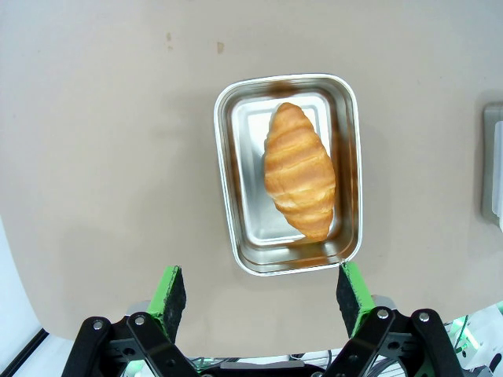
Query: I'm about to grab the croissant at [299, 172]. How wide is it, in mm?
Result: 68 mm
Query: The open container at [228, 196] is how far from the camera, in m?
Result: 0.261 m
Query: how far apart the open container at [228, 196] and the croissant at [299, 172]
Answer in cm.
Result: 6.9 cm
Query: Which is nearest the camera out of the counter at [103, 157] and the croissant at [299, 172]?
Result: the croissant
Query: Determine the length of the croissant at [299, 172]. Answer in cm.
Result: 12.6 cm
